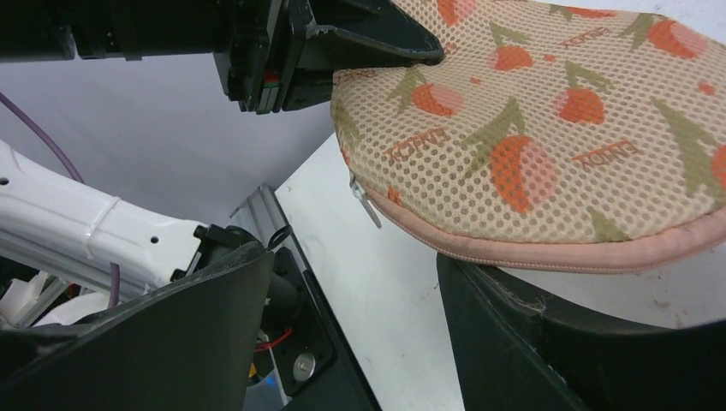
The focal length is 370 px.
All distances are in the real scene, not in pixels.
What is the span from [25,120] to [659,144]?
0.687 m

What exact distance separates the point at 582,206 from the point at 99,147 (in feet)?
2.137

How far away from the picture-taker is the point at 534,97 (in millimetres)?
150

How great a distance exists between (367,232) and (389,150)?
1.094 ft

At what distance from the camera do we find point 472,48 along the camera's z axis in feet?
0.602

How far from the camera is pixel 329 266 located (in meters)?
0.470

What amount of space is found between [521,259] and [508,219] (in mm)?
13

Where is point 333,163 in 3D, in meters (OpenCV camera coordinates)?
(-0.043, -0.067, 0.596)

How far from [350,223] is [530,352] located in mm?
424

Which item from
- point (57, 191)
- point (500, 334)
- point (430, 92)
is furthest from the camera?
point (57, 191)

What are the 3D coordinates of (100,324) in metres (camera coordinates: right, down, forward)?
(-0.046, 0.021, 0.065)

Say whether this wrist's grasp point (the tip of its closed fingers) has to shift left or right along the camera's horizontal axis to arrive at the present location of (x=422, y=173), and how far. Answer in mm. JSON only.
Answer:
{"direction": "right", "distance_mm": 24}

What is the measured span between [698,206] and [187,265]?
1.169 feet

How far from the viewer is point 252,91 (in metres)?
0.161

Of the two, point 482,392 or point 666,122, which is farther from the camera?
point 666,122

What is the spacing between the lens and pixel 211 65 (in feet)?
1.838

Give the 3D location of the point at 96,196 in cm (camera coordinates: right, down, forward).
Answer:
(-23.9, -0.8, 33.2)

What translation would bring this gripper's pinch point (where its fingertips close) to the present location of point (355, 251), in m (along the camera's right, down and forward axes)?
(-0.003, 0.039, 0.308)

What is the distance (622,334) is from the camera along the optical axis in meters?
0.046

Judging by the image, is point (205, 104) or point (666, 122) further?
point (205, 104)

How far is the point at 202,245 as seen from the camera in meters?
0.358

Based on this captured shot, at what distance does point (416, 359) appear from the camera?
0.335 meters

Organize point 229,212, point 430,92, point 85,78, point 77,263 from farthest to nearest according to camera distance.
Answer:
point 229,212
point 85,78
point 77,263
point 430,92

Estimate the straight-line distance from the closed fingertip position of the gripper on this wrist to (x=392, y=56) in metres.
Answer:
0.086

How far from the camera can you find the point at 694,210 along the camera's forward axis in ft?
0.367

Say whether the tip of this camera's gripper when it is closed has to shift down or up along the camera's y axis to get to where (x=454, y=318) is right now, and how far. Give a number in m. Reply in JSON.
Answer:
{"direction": "down", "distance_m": 0.020}

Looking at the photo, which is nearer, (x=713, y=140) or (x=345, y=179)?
(x=713, y=140)
